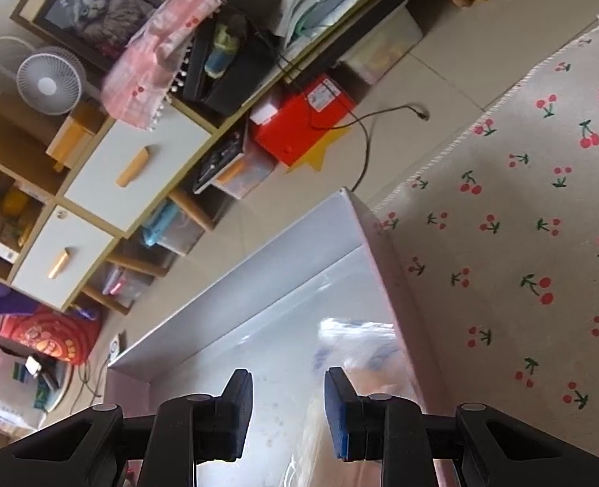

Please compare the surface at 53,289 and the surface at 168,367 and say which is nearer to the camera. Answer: The surface at 168,367
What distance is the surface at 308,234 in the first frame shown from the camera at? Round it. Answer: 25 centimeters
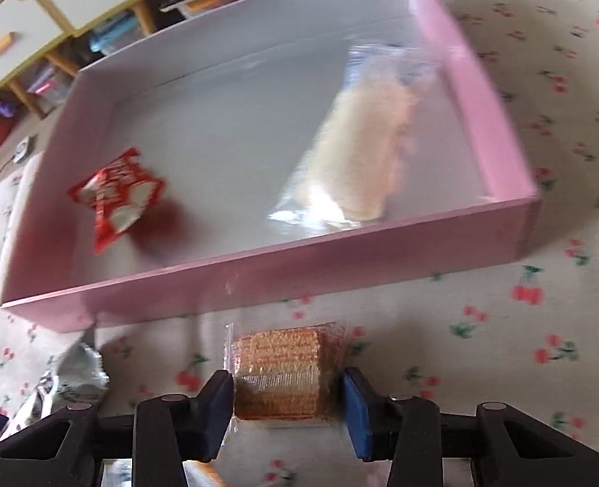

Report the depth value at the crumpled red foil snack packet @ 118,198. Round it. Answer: 21 centimeters
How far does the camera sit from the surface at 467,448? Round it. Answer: 8 centimeters
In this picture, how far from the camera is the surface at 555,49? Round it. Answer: 21 centimeters
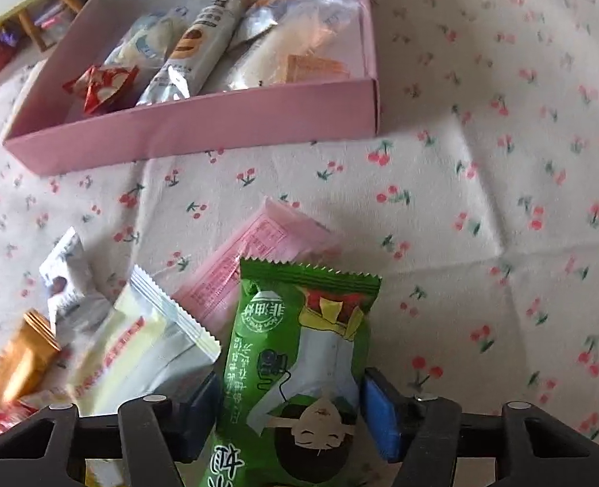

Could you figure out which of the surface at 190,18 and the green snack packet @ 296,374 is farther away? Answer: The surface at 190,18
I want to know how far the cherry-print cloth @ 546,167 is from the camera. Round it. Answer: 21 centimeters
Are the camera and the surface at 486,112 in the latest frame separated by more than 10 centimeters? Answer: Yes
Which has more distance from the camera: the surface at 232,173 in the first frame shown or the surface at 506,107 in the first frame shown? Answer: The surface at 232,173 in the first frame shown
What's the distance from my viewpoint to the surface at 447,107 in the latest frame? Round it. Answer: 24 centimeters
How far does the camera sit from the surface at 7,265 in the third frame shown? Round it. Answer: 25 centimeters
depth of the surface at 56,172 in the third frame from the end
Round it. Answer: 98 centimeters
